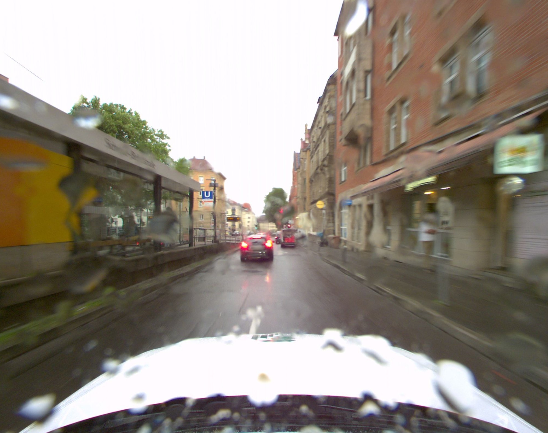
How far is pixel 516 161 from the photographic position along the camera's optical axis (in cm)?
525

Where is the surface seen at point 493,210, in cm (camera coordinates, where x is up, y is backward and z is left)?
(14, -685, -559)

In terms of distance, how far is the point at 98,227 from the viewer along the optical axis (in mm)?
6496

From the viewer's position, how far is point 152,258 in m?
7.83

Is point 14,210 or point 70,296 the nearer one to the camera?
point 14,210

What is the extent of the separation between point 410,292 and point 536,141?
3768 mm

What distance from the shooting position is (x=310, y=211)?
132 feet

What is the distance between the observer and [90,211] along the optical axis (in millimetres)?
5628

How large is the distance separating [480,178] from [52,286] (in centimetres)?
938

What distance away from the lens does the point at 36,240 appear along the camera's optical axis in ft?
13.8

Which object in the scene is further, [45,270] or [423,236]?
[423,236]

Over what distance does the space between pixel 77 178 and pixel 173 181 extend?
15.0ft

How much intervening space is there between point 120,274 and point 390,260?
408 inches

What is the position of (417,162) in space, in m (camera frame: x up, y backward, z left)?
(1.79, -9.32, -4.92)

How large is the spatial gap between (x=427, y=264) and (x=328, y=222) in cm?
1799

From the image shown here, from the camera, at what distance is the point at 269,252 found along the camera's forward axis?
44.0ft

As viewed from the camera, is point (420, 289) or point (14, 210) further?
point (420, 289)

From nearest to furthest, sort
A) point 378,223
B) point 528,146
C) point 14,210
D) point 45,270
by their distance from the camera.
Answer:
point 14,210
point 45,270
point 528,146
point 378,223

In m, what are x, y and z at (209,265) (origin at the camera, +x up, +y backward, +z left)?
(-2.37, -12.68, 3.14)

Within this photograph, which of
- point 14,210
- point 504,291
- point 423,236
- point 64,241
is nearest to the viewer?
point 14,210

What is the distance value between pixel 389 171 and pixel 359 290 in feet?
23.2

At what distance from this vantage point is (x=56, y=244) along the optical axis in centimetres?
459

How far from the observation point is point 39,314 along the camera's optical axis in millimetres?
4130
